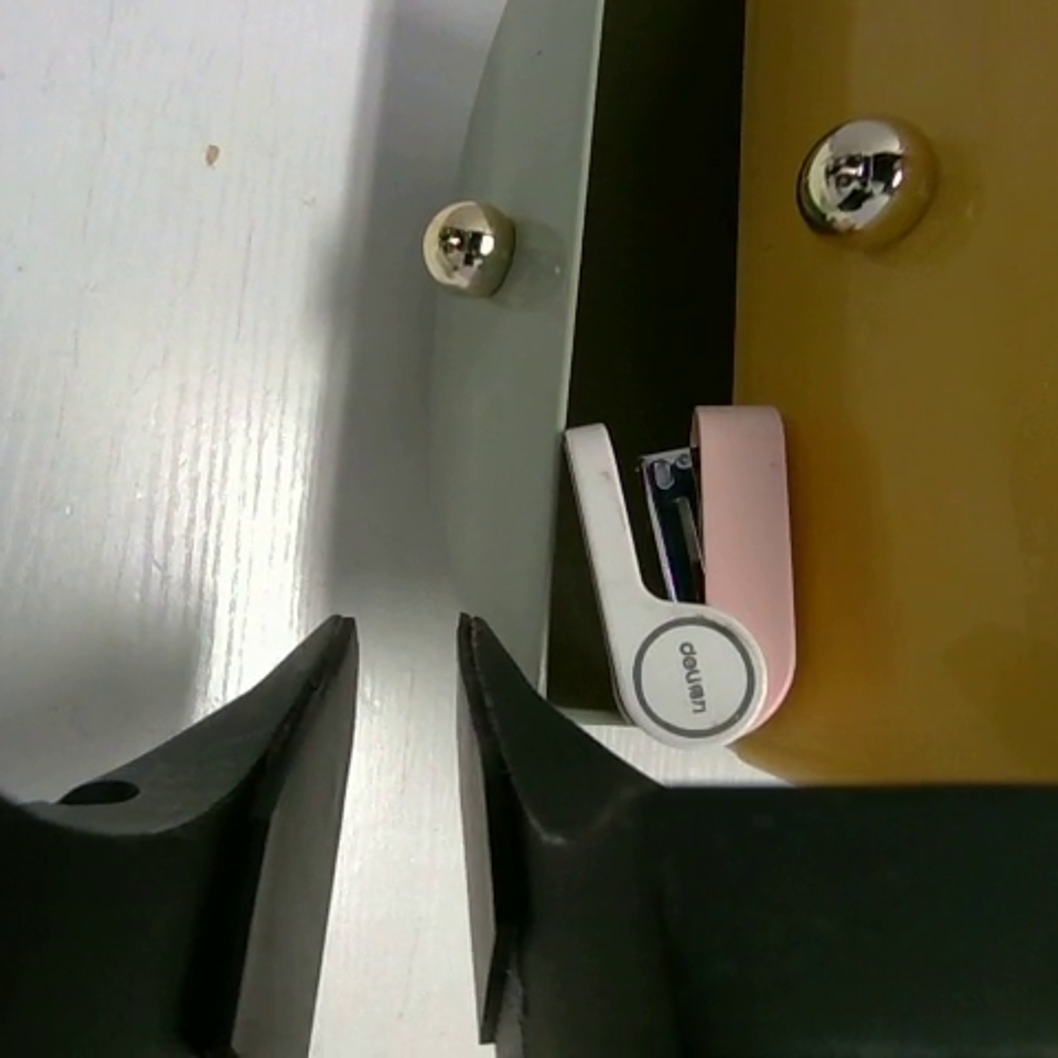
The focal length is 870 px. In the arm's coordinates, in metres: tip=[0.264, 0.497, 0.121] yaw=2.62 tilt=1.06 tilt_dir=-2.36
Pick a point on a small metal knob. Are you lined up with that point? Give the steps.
Small metal knob: pixel (869, 175)
Going straight down, the gripper lands at: (259, 637)
Offset right in the image ≈ 0.068 m
Offset up in the image ≈ 0.081 m
Image right, in the arm's axes = (cos(yaw), sin(yaw)) = (cos(2.62), sin(2.62)) = (-0.867, 0.498)
Image up, in the arm's axes = (-sin(yaw), cos(yaw)) = (-0.498, -0.867)
Move = offset right * image right + offset up * image up = 0.068 * (-0.867, 0.498) + 0.081 * (-0.498, -0.867) = (-0.099, -0.036) m
Goal = tip + move = (0.264, 0.497) + (-0.099, -0.036) = (0.165, 0.461) m
Length of the move = sqrt((-0.099)^2 + (-0.036)^2) = 0.105 m
Lined up (within 0.02 m)? 0.105 >= 0.02, so no
